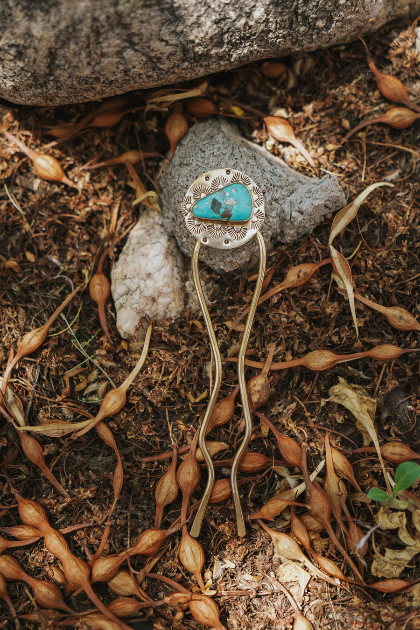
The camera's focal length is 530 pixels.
[request] Teleop here, how wide is the small gray stone at (264,170) so I can set the jaws?
[reply] approx. 70 millimetres
[request] Before I do anything, I need to know how wide the silver bezel setting at (220,228) is.
[reply] approx. 31 millimetres
[request] Can I get the width of the white quartz rock at (147,275)?
[reply] approx. 28 millimetres
[request] What's the actual width across the brown seed pod at (323,511)?
[reply] approx. 7 millimetres
[request] The turquoise stone at (225,205) — how long is it?
[reply] approx. 23 millimetres
[request] How long do you think the brown seed pod at (323,511) is?
[reply] approx. 50 millimetres
